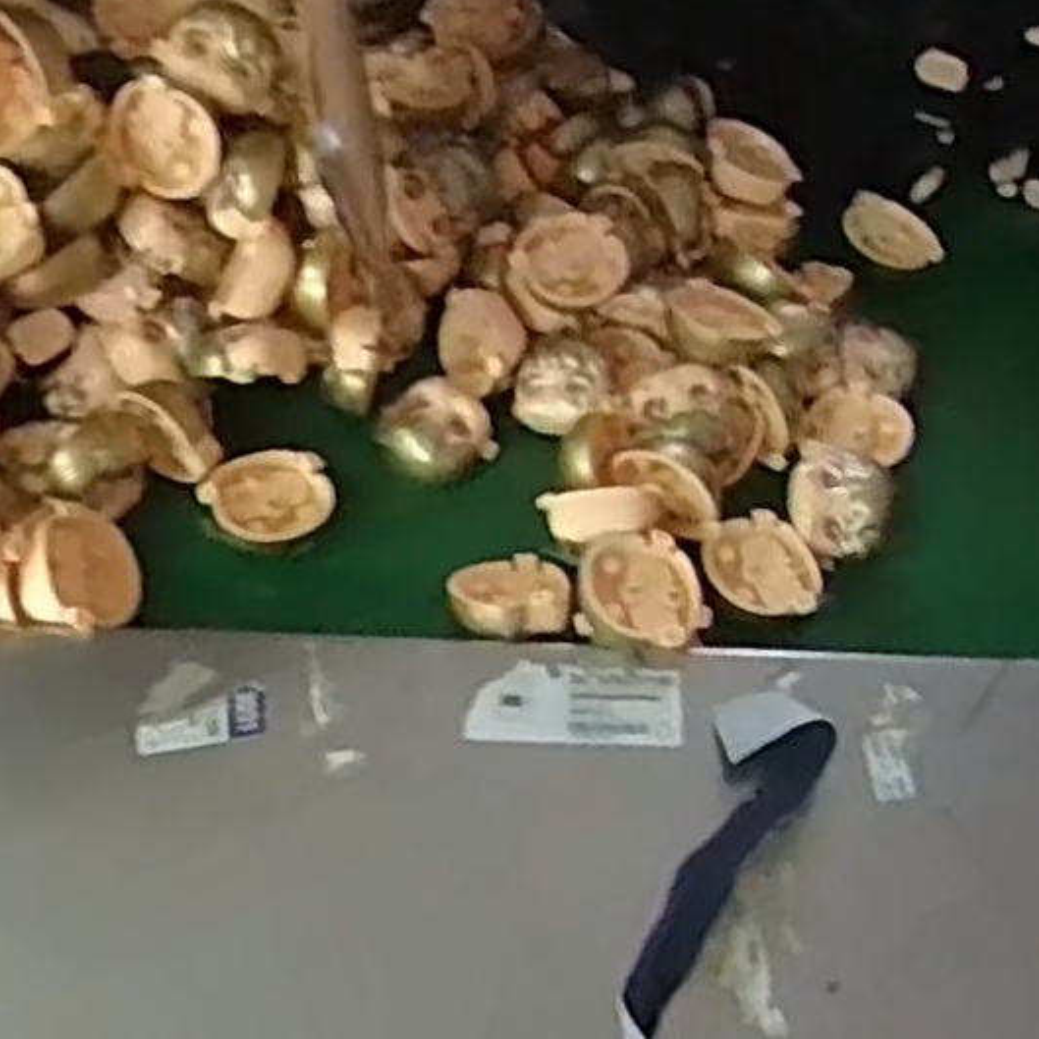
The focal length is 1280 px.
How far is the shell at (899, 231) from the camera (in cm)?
67.3
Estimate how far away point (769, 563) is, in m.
0.529
